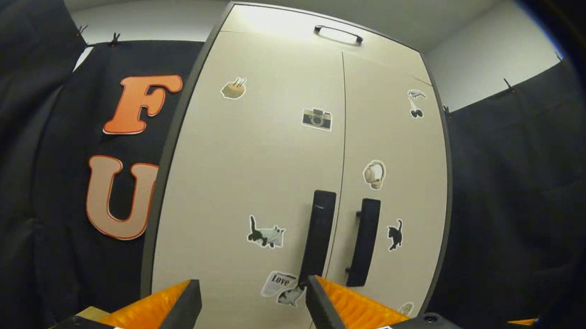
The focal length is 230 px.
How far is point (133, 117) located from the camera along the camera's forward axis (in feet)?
2.238

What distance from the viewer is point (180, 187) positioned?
0.287 metres

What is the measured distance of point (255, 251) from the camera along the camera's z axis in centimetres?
28.3

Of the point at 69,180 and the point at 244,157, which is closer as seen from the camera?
the point at 244,157

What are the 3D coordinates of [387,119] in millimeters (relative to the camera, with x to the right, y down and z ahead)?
(172, -92, 377)

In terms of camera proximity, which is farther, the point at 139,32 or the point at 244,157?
the point at 139,32

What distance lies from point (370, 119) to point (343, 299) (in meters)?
0.326

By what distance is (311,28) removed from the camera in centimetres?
44.0

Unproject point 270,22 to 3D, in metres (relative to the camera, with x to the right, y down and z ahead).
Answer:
(-0.033, -0.369, 0.425)

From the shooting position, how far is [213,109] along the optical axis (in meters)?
0.329

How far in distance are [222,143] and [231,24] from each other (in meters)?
0.332

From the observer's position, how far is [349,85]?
387 mm

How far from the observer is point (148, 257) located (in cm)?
24.9

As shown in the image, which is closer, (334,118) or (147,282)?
(147,282)

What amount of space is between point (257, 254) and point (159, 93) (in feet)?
2.635

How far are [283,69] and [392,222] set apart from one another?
0.343 m

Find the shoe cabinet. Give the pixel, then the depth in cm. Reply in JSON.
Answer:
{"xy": [297, 202], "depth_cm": 31.2}

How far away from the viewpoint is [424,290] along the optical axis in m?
0.325
